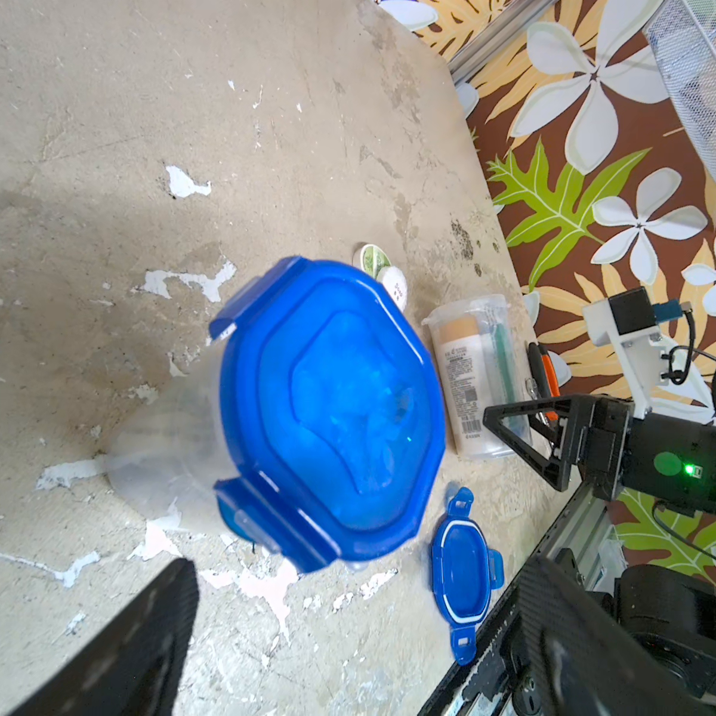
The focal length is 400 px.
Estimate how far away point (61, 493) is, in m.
0.182
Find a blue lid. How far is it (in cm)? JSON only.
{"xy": [330, 389], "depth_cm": 11.4}
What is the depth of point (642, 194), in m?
0.600
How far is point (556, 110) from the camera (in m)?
0.669
